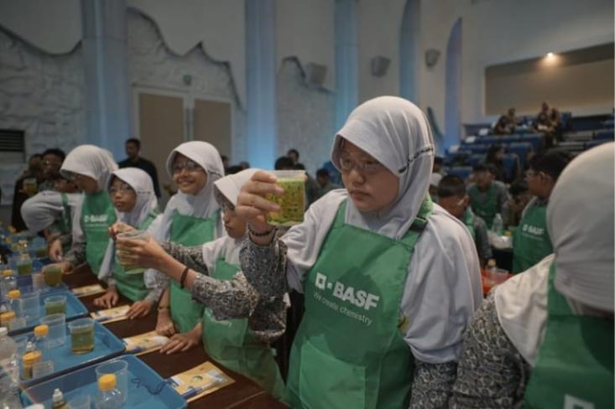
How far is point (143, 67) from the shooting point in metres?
7.51

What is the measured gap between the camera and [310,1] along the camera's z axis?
10547 mm

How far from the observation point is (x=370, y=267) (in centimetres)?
120

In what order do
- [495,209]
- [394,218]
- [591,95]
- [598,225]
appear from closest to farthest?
[598,225] < [394,218] < [495,209] < [591,95]

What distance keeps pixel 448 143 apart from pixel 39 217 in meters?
15.7

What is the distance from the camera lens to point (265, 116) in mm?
9188

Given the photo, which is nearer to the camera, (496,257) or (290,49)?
(496,257)

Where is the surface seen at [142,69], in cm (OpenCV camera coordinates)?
(-314, -258, 750)

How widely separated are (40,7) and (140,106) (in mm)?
2080

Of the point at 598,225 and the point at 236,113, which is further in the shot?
the point at 236,113

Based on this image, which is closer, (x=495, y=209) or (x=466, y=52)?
(x=495, y=209)

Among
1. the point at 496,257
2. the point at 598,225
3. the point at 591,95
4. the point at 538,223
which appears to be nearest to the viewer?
the point at 598,225

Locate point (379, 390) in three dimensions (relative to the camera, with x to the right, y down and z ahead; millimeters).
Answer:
(212, 548, 1157)

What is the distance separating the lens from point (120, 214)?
9.09 feet

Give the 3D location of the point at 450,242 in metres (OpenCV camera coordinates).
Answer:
(0.41, 0.11, 1.13)

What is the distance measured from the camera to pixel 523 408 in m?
0.93

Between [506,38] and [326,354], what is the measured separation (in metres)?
18.0

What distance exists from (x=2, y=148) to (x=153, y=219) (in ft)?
16.5

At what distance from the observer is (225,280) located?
1622 millimetres

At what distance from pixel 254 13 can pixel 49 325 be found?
29.2ft

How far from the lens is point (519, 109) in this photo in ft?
53.6

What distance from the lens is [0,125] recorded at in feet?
19.4

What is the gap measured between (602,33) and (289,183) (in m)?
17.3
